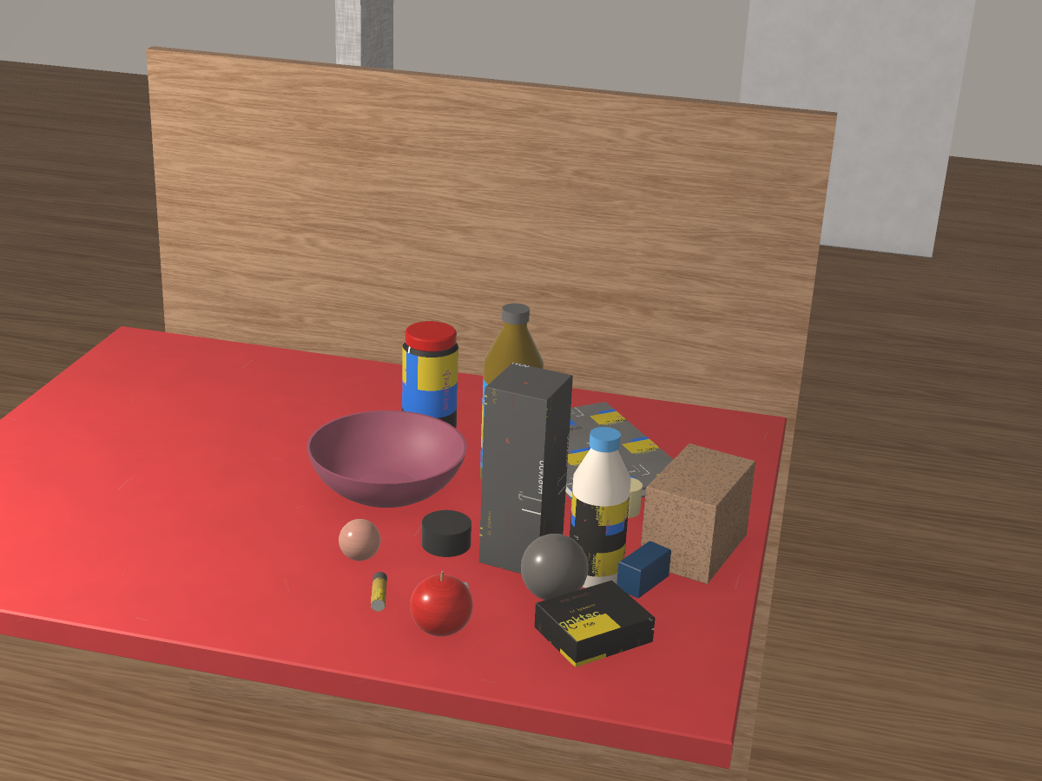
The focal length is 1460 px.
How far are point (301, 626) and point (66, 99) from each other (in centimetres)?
506.9

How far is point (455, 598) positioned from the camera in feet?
4.468

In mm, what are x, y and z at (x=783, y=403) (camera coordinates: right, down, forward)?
(361, 17, 2008)

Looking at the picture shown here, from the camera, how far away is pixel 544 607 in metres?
1.387

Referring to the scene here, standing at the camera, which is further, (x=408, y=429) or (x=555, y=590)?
(x=408, y=429)

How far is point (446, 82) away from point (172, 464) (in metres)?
0.635

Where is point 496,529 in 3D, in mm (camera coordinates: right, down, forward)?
(-25, 142, 1483)

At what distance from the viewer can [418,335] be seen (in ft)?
5.476

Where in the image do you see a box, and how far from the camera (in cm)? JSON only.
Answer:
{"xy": [523, 462], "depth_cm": 143.8}

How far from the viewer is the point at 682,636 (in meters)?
1.403

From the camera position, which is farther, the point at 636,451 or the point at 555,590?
the point at 636,451

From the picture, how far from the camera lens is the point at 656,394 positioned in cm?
204.7

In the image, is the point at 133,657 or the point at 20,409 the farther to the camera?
the point at 20,409

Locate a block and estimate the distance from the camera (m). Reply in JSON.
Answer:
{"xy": [643, 569], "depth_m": 1.449}

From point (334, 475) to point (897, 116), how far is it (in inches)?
132.29

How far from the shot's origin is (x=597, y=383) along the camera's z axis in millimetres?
2062

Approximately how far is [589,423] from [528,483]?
0.356m

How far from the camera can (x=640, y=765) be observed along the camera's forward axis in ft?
7.608

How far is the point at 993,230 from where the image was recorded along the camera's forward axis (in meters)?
4.918
